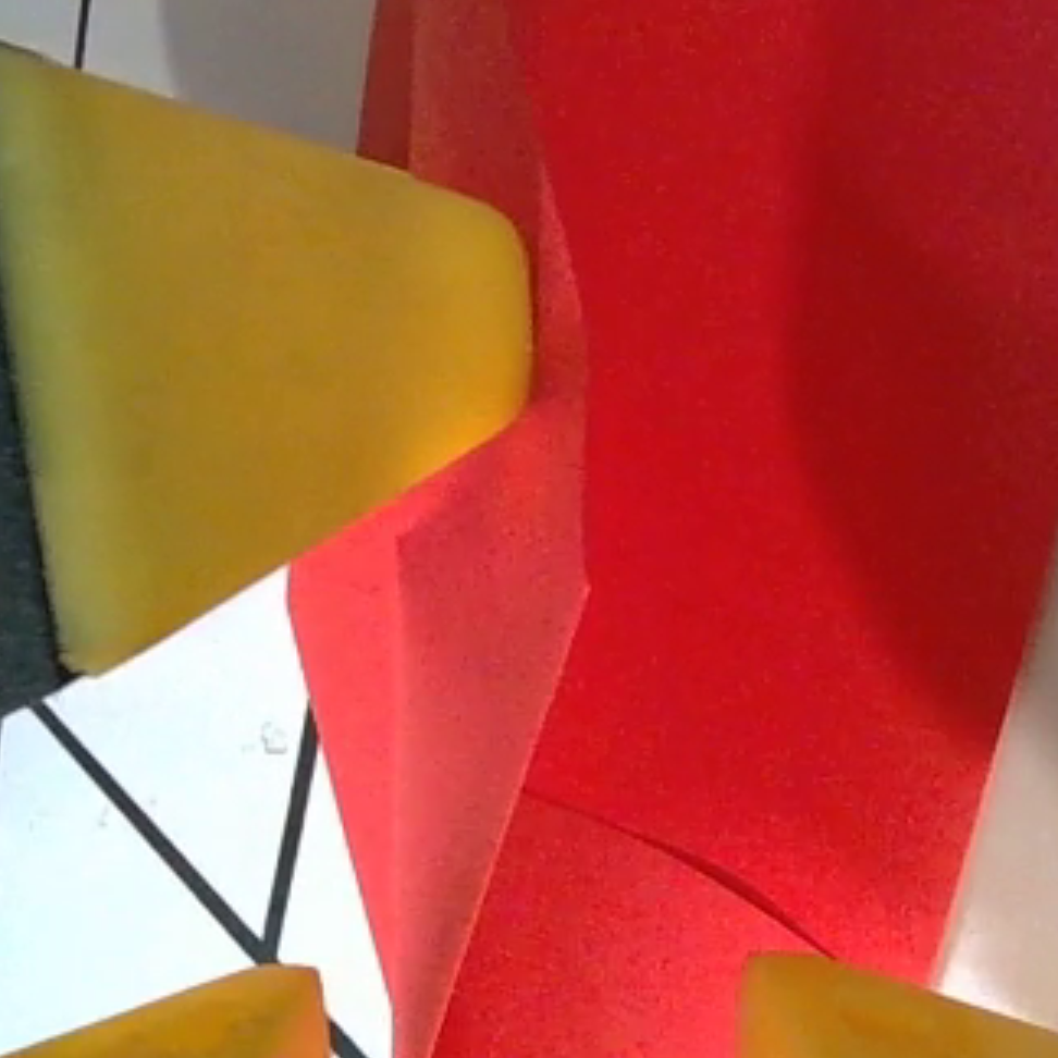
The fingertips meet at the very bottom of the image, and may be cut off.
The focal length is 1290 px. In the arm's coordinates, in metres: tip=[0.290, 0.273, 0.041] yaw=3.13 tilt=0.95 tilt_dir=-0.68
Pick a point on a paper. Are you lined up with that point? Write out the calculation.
Paper: pixel (893, 246)
Where the gripper would land if lowered vertically: (771, 956)
Error right in the image ≈ 0.016 m
Error up in the image ≈ 0.058 m
Image right, in the arm's axes = (cos(yaw), sin(yaw)) = (cos(3.13), sin(3.13)) = (-1.000, 0.012)
Image up, in the arm's axes = (-sin(yaw), cos(yaw)) = (-0.012, -1.000)
Move = error right × image right + error up × image up = 0.016 × (-1.000, 0.012) + 0.058 × (-0.012, -1.000) = (-0.017, -0.058) m
New position = tip + move = (0.290, 0.273) + (-0.017, -0.058) = (0.273, 0.215) m
Length of the move = √((-0.017)² + (-0.058)²) = 0.060 m
Lined up (within 0.02 m)? 0.060 ≥ 0.02, so no
